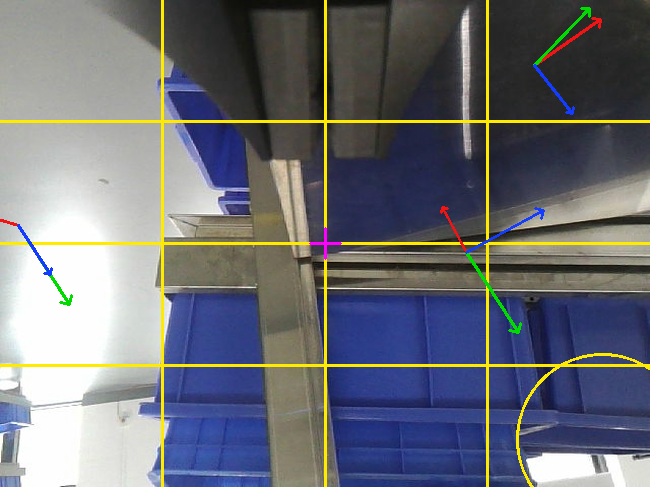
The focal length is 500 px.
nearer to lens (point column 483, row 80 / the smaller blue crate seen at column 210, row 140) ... point column 483, row 80
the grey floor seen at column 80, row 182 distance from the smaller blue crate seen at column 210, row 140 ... 33.9 inches
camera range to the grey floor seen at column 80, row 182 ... 71.4 inches
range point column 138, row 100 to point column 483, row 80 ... 53.3 inches
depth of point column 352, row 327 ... 24.1 inches
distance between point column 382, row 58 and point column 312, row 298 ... 19.0 inches
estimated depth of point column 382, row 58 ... 3.3 inches
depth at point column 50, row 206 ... 77.1 inches
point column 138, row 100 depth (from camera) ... 57.4 inches
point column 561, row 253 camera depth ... 24.0 inches
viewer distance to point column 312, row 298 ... 22.0 inches
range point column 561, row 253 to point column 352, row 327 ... 10.5 inches
